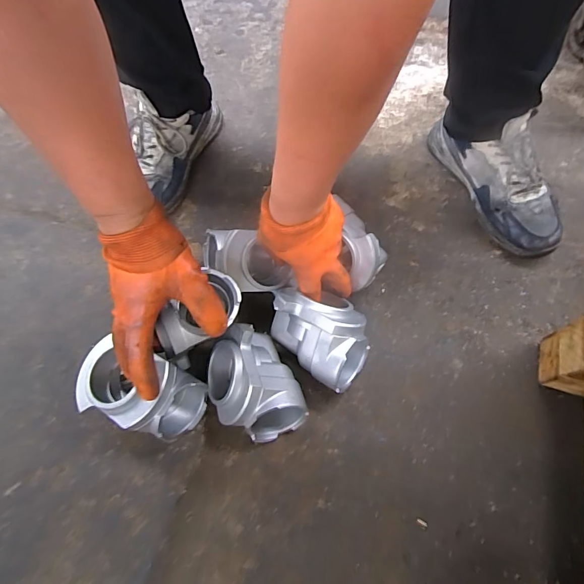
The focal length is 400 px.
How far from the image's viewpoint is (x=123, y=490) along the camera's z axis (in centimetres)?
45.5

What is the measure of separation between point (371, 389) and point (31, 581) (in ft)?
1.392

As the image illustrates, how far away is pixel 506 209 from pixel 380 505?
420mm

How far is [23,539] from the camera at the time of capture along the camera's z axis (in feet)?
1.436

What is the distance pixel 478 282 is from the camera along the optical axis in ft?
1.842

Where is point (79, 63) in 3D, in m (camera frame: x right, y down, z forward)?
(-0.141, -0.152, 0.263)

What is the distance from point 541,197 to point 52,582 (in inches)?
29.74

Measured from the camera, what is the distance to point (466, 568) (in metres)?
0.410

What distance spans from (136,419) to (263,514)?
6.96 inches

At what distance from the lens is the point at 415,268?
22.57 inches

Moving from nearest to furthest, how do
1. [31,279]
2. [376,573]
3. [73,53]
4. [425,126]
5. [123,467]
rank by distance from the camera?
[73,53]
[376,573]
[123,467]
[31,279]
[425,126]

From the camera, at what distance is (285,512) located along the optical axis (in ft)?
1.445

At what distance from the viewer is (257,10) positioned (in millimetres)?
856

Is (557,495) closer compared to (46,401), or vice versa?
(557,495)

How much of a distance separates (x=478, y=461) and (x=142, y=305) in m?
0.406

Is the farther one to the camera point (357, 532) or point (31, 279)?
point (31, 279)

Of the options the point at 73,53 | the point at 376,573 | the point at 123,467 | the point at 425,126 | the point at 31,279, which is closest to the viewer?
the point at 73,53

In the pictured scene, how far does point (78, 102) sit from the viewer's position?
271 mm

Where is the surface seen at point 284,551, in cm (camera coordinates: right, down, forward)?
(-0.8, 27.7, 42.3)

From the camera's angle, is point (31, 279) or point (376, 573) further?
point (31, 279)

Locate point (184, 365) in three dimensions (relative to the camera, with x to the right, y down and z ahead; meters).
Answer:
(-0.133, 0.090, 0.488)

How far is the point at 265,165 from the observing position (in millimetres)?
671

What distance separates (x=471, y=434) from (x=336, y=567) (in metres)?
0.212
